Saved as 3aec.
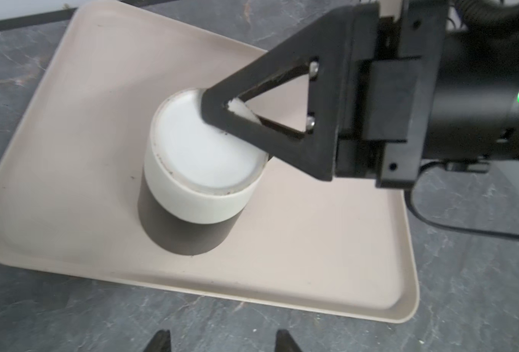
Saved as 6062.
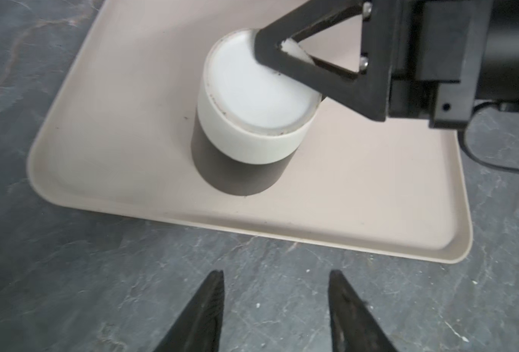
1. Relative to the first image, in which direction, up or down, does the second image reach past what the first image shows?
down
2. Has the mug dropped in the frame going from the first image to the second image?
no
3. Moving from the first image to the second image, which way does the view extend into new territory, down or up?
down
